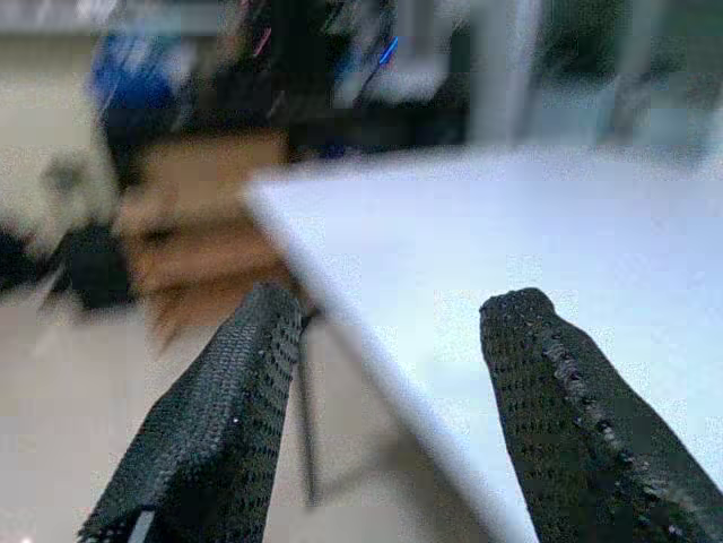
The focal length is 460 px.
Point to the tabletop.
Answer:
[508,249]

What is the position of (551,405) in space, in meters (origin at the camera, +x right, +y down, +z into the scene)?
(0.030, 0.022, 0.071)

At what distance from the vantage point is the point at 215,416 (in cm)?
6.1

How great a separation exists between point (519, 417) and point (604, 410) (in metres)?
0.023

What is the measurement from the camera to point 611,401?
0.064 meters

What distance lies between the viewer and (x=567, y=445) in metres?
0.067

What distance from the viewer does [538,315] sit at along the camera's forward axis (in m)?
0.084

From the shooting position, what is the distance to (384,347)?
13.50 inches

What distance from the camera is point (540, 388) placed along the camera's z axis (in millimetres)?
75

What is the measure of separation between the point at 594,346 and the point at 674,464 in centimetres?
2.0

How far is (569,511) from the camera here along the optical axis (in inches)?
2.62

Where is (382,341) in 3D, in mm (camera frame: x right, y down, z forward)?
(19, 57, 351)

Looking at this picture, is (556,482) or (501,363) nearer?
(556,482)

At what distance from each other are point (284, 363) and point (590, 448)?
53 millimetres

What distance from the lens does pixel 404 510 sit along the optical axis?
92.8 cm

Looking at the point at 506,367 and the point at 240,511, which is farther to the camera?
the point at 506,367
